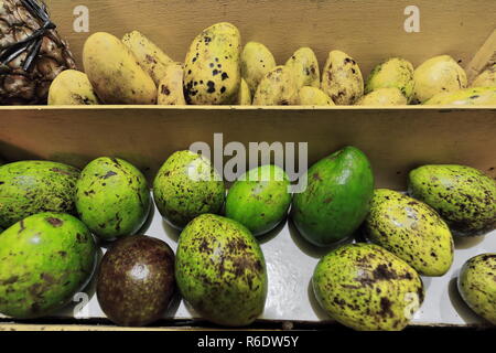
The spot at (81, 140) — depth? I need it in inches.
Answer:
It's 18.5in away.
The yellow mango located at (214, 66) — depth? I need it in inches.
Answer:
It's 17.2in away.
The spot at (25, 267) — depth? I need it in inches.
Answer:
It's 14.1in away.
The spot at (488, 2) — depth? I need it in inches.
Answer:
It's 21.6in away.
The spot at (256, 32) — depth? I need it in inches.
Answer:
It's 23.2in away.
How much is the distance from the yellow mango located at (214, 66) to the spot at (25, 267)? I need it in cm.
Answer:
About 31.5cm apart.
